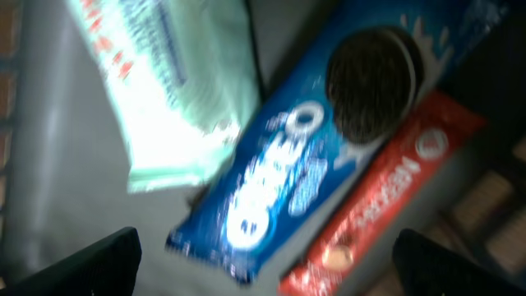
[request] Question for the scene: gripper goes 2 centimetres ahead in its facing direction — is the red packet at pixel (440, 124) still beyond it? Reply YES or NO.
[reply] YES
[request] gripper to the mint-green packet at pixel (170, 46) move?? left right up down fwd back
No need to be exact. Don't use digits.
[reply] Four centimetres to the left, six centimetres up, five centimetres forward
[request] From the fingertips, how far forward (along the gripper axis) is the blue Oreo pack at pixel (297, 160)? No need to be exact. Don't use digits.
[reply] Three centimetres
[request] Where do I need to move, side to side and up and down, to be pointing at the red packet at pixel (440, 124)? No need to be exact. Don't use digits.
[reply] Eight centimetres to the right, three centimetres up
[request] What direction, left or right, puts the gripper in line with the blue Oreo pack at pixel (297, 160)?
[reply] Right
